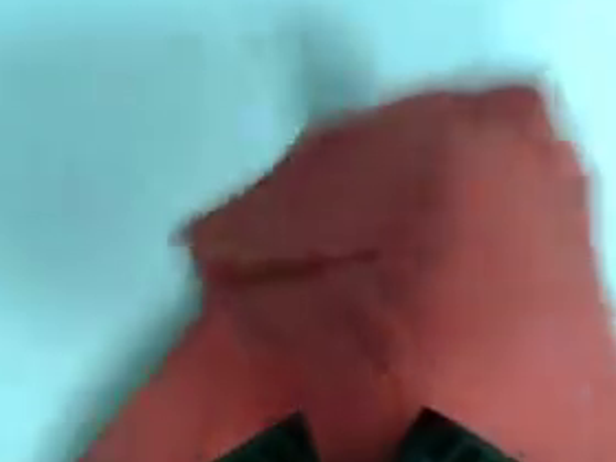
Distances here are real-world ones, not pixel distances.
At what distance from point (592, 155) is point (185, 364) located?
0.419ft

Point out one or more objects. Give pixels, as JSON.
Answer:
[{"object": "red shirt", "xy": [436, 260]}]

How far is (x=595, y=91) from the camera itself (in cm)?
28.1

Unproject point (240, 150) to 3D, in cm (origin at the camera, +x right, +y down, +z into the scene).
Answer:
(-1.8, -2.1, 26.8)

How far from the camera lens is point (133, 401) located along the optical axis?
0.263 meters

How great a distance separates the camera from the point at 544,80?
10.98 inches

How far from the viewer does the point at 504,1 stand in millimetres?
277

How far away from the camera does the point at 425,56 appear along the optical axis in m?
0.274

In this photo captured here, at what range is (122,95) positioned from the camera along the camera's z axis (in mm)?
263

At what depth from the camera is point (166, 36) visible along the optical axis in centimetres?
26.5

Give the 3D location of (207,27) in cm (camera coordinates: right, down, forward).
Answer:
(-2.6, -5.3, 26.6)

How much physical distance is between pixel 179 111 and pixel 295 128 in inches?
1.20

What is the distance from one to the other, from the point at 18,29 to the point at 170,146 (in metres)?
0.046

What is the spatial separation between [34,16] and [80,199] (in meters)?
0.046

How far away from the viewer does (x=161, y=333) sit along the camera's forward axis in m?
0.266
